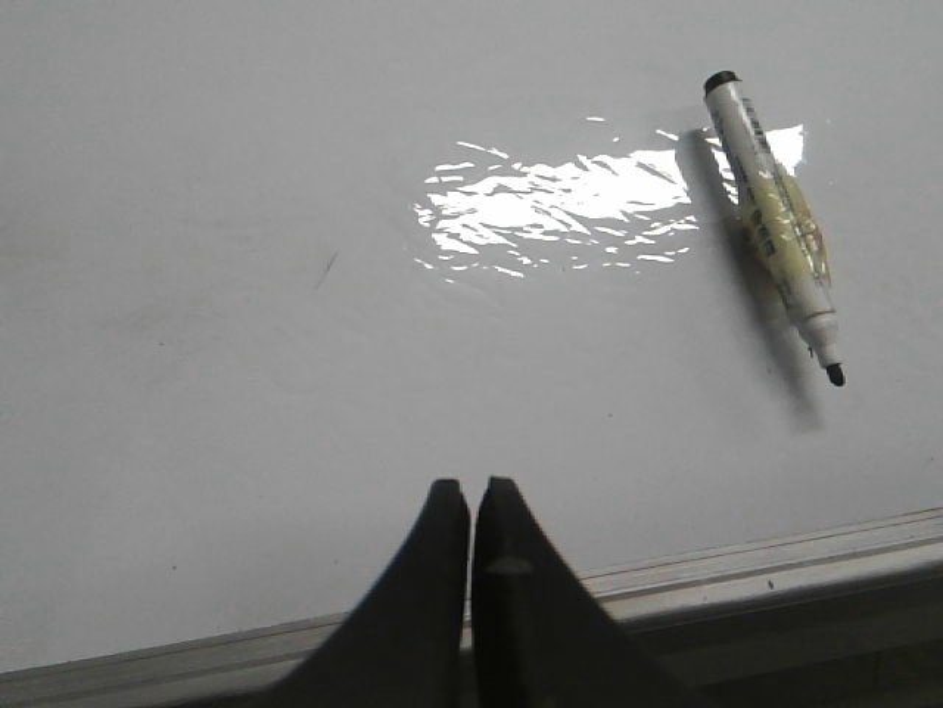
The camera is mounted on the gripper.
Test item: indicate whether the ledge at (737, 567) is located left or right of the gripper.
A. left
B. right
B. right
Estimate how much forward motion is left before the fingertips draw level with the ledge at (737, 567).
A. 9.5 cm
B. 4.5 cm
A. 9.5 cm
